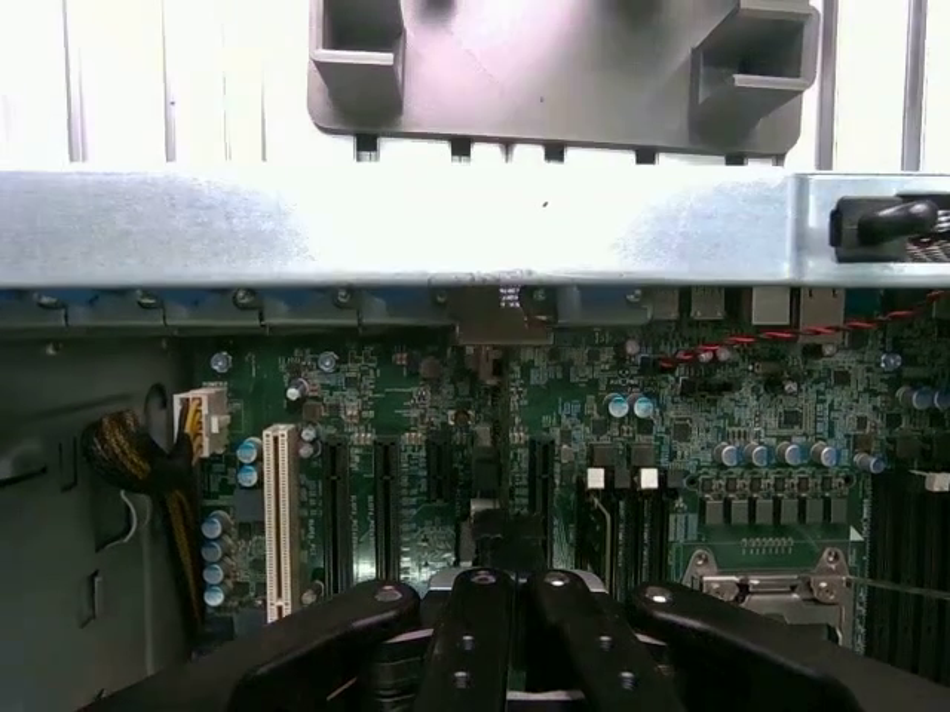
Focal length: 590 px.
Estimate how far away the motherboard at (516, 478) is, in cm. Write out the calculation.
True size ≈ 27.5 cm
Opposite edges: (201, 476), (877, 481)
Size in pixels = √((877 − 201)² + (481 − 476)²) = 676 px
Depth = focal length × true size ÷ size in pixels = 590 × 27.5 ÷ 676 = 24.0 cm
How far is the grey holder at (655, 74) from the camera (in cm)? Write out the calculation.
True size ≈ 19.3 cm
Opposite edges: (309, 77), (814, 77)
Size in pixels = 814 − 309 = 505 px
Depth = focal length × true size ÷ size in pixels = 590 × 19.3 ÷ 505 = 22.5 cm
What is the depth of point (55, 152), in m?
0.240
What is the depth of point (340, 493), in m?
0.229
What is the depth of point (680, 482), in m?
0.220
